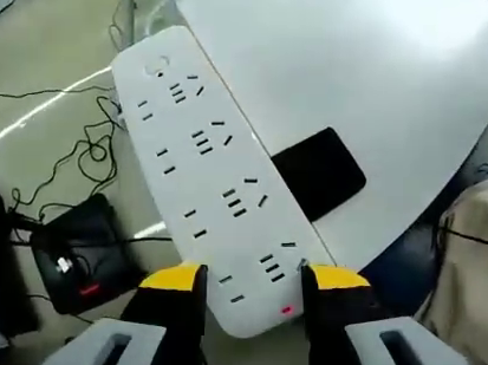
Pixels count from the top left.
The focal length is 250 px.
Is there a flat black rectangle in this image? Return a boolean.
True
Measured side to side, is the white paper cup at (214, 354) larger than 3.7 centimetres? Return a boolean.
I can't tell, because I don't see any white paper cup.
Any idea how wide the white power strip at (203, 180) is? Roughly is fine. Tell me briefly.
roughly 7 centimetres
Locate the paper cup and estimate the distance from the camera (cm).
This photo doesn't show any paper cup.
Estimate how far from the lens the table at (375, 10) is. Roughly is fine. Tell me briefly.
Estimated at 26 centimetres.
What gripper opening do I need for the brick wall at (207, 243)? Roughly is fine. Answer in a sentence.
This photo doesn't show any brick wall.
